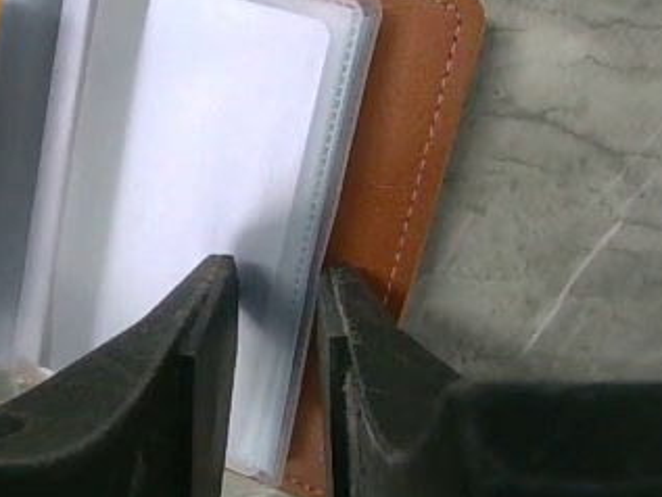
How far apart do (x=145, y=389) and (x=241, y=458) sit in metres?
0.09

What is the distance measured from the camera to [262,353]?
0.16 meters

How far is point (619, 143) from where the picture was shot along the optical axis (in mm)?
148

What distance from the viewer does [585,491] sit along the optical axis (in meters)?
0.03

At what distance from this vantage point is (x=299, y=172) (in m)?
0.15

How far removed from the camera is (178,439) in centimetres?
10.0

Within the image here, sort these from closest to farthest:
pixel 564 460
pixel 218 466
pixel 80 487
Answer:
1. pixel 564 460
2. pixel 80 487
3. pixel 218 466

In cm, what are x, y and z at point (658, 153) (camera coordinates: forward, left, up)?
(14.7, -5.9, 1.7)

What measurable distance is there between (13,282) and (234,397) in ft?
0.17

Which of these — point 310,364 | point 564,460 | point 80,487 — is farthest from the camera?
point 310,364

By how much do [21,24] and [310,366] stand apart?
87mm

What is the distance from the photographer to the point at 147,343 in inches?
4.06

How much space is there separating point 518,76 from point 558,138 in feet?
0.04

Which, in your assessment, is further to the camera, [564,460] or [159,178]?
[159,178]

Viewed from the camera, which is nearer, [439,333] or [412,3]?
[412,3]

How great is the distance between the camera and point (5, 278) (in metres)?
0.17

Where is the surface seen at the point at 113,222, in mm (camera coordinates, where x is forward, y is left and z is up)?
(161, 43, 5)

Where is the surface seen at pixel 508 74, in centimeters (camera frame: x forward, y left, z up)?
(14.8, -3.2, 3.2)

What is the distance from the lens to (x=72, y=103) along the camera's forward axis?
0.16 metres

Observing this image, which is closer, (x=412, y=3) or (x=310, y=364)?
(x=412, y=3)

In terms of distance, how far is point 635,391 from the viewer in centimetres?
3.5

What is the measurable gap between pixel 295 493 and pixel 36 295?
2.71 inches

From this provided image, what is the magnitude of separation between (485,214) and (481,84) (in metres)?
0.03
